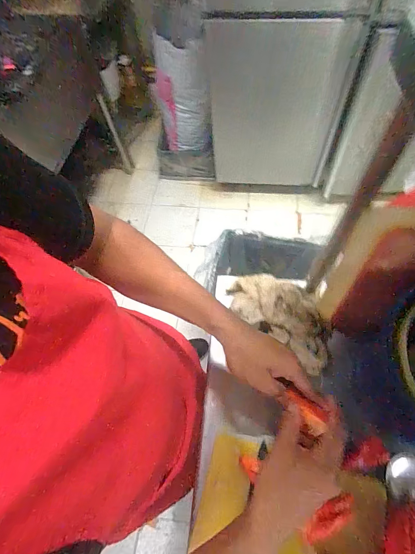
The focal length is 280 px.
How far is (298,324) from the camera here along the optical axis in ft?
1.462

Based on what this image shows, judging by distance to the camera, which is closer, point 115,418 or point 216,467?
point 115,418

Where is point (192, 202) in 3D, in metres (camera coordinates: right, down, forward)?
(-0.075, -0.433, 1.637)

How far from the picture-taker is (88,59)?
1.260 metres

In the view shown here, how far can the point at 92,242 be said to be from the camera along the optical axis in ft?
1.088

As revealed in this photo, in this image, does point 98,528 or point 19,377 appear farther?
point 98,528

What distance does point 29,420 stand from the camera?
179 mm

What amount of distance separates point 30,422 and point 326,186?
1.632 m

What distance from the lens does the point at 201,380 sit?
46.6 cm

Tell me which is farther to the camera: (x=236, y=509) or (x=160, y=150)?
(x=160, y=150)

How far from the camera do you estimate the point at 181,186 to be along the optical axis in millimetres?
1656

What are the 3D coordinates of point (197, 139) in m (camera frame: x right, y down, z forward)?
(-0.045, -0.727, 1.498)

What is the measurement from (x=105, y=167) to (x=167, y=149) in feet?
1.289

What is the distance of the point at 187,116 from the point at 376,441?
149.6 centimetres

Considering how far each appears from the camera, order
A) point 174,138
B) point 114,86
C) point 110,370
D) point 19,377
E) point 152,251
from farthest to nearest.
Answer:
1. point 174,138
2. point 114,86
3. point 152,251
4. point 110,370
5. point 19,377

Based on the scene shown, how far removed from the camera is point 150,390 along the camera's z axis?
307 mm

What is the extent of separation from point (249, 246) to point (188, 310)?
1.997 ft

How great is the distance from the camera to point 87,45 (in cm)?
119.6

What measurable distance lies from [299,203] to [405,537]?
4.865 feet

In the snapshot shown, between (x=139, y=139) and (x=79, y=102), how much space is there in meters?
0.340

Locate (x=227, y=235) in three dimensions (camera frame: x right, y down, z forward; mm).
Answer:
(70, -134, 907)

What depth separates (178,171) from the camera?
166.8 centimetres

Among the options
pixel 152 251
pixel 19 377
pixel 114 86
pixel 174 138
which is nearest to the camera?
pixel 19 377
